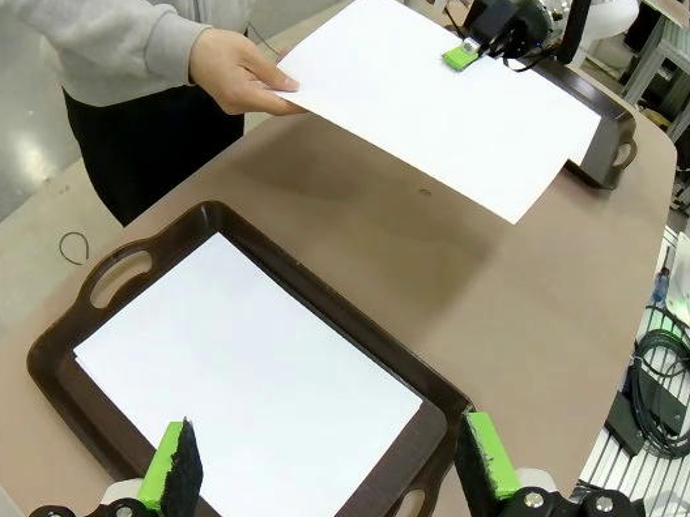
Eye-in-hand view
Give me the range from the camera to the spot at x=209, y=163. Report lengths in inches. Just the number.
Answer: 23.2
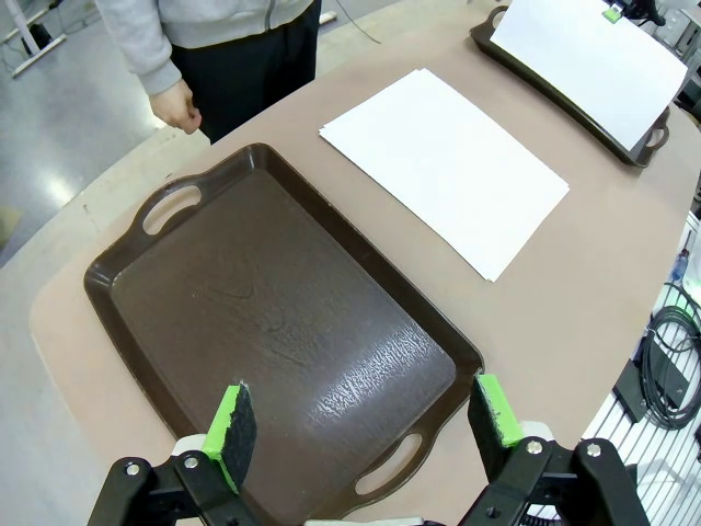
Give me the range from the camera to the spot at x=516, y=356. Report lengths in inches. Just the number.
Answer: 16.3
